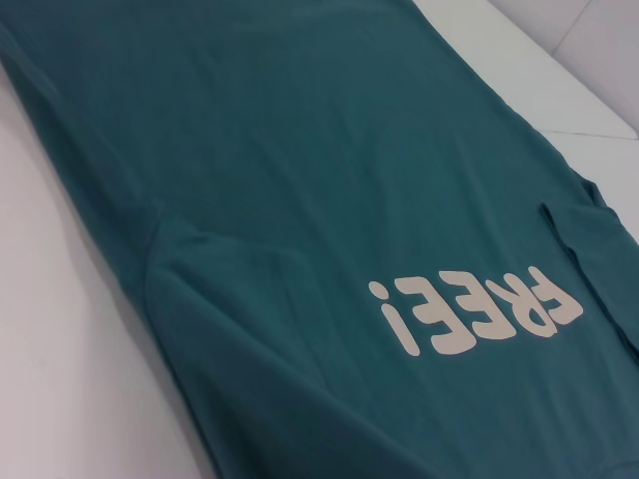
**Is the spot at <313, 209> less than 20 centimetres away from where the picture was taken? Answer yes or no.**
No

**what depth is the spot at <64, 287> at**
Approximately 26.8 centimetres

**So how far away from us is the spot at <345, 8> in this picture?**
Approximately 67.7 centimetres

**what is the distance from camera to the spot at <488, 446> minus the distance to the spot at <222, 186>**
Approximately -5.2 centimetres

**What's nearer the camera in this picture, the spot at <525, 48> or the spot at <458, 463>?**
The spot at <458, 463>

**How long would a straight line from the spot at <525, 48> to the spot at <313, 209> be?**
Approximately 65.5 centimetres

